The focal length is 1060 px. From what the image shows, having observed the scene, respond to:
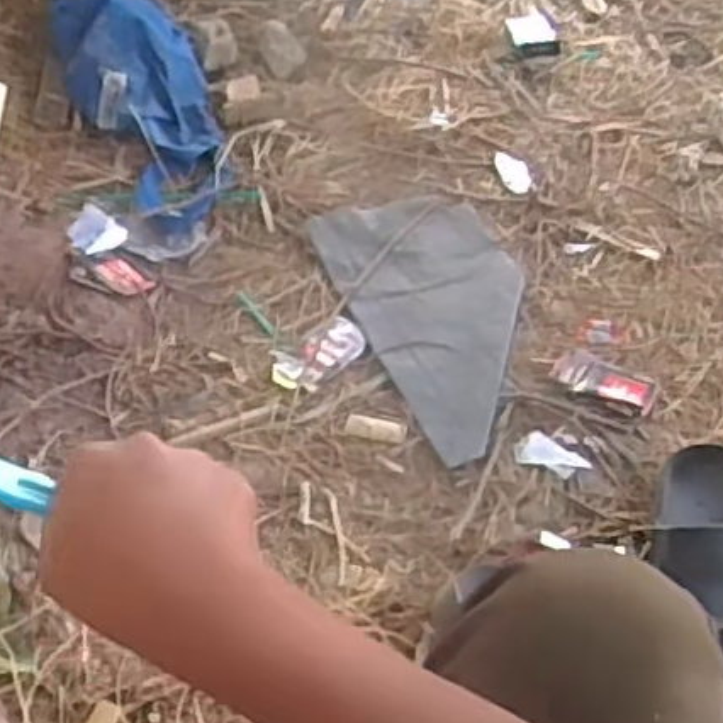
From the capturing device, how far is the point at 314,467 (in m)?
1.047

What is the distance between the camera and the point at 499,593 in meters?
0.456

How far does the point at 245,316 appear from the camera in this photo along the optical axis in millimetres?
1181

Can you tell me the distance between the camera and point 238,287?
121.1 cm

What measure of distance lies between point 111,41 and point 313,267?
38.9 centimetres

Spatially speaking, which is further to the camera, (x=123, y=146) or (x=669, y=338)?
(x=123, y=146)

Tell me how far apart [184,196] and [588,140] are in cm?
50.6

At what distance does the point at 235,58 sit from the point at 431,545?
791 millimetres

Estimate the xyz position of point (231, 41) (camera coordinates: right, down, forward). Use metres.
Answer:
(-0.172, -0.422, 1.482)

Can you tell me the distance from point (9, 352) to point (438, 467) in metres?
0.469

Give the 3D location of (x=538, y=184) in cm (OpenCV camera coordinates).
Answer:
(21.6, -21.1, 131.8)

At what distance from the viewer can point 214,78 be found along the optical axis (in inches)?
56.85

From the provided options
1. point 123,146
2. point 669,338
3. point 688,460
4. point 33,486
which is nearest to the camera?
point 33,486

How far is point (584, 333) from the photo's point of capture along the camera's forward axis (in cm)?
115.8

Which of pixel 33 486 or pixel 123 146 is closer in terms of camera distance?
pixel 33 486

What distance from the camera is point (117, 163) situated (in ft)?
4.383

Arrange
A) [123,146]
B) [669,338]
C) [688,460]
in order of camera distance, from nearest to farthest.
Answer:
[688,460], [669,338], [123,146]

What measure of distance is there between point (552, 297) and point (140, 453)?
79.3 cm

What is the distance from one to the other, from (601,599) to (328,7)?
129.4cm

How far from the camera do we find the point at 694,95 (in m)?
1.432

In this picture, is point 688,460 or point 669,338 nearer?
point 688,460

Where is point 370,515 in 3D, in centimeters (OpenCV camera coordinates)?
(0.9, 14.9, 100.7)

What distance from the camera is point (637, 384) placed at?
43.31 inches
